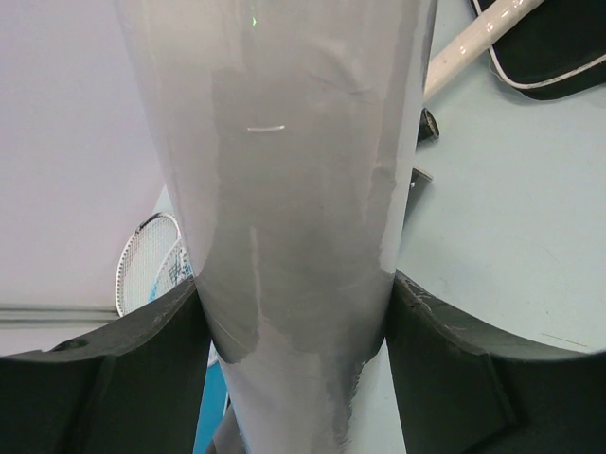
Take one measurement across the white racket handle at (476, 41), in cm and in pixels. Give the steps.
Real size ≈ 2.4 cm
Edges: (466, 29), (484, 50)
Apparent size = √((484 − 466)² + (50 − 29)²) = 28 px
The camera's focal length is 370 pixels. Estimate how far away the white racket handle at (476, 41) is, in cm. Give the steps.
Depth = focal length × real size / apparent size = 370 × 2.4 / 28 = 31.7 cm
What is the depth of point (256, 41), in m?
0.063
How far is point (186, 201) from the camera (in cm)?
8.9
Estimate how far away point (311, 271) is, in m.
0.091
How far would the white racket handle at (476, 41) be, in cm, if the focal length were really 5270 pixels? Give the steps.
Depth = focal length × real size / apparent size = 5270 × 2.4 / 28 = 451.7 cm
